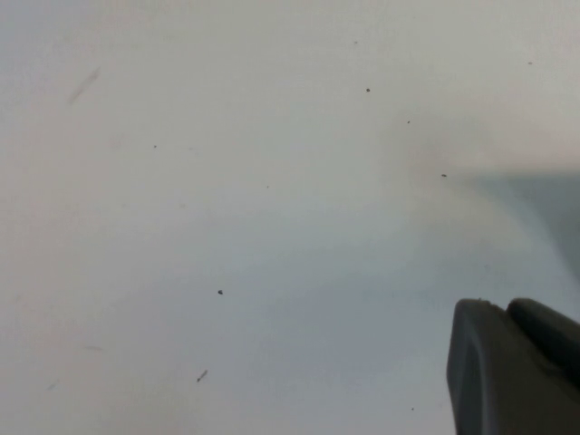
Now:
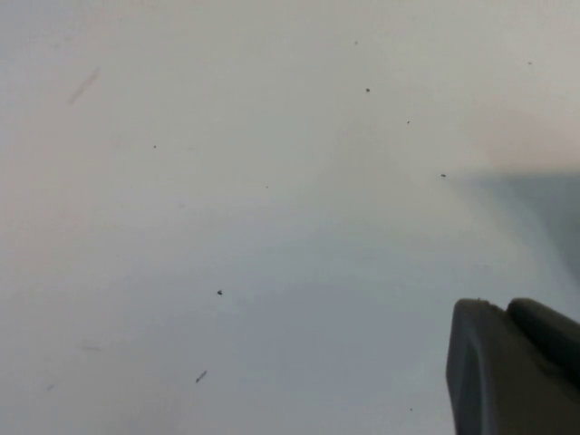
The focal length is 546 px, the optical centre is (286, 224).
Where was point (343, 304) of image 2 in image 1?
[344, 303]
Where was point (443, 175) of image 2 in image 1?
[444, 175]
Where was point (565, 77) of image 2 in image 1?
[565, 77]
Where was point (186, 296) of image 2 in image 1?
[186, 296]
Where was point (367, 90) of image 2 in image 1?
[367, 89]
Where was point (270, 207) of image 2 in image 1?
[271, 207]
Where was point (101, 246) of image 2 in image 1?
[101, 246]
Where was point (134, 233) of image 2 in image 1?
[134, 232]
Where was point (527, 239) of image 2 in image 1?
[528, 240]
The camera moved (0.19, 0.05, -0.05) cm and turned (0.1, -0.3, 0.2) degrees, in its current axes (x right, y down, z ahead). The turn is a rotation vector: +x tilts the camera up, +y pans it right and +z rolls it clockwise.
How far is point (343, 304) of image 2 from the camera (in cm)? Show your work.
In image 1: (344, 303)
Lens distortion: small
Without the rotation = (344, 303) rotated by (-0.1, 0.3, -0.2) degrees = (347, 304)
Shift in x = 347 - 343 = 4 px, too small to triangulate
Estimated depth ≈ 28.2 cm
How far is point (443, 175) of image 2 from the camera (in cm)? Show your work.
In image 1: (444, 175)
Lens distortion: small
Without the rotation = (444, 175) rotated by (-0.1, 0.3, -0.2) degrees = (447, 175)
Shift in x = 447 - 443 = 4 px, too small to triangulate
Estimated depth ≈ 34.4 cm
